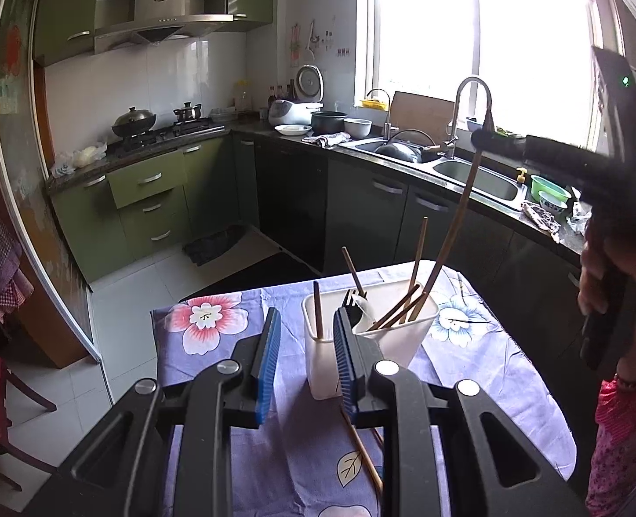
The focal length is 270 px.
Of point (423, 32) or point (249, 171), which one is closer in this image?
point (423, 32)

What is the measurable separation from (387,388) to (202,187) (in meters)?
1.849

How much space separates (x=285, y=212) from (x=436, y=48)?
1.359 metres

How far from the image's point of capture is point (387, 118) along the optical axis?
4.268 feet

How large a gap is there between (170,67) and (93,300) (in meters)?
1.811

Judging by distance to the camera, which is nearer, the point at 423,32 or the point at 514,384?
the point at 514,384

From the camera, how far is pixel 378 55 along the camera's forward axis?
4.418ft

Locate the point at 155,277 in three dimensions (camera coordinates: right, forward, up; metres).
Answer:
(-1.072, 1.563, -0.134)

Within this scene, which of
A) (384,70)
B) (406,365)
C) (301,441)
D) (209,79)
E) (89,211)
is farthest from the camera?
(209,79)

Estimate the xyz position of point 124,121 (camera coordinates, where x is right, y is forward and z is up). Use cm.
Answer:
(-120.3, 120.7, 85.6)

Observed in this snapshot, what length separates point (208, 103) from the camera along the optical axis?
1865mm

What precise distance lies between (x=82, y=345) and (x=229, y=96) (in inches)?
85.74

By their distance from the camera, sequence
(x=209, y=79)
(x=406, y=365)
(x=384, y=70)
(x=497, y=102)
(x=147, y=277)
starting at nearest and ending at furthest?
(x=406, y=365)
(x=497, y=102)
(x=384, y=70)
(x=147, y=277)
(x=209, y=79)

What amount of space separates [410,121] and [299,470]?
59.09 inches

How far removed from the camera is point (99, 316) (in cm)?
123.6

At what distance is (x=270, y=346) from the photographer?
0.095 m

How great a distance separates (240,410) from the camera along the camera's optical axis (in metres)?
0.066

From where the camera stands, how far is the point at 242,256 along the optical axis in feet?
5.883

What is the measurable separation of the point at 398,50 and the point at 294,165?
1.013 m

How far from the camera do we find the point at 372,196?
41.26 inches

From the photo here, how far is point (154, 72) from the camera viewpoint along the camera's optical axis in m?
1.404

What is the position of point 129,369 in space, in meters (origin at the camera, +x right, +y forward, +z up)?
(-0.925, 1.019, -0.562)

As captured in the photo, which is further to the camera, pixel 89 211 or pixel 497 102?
pixel 89 211
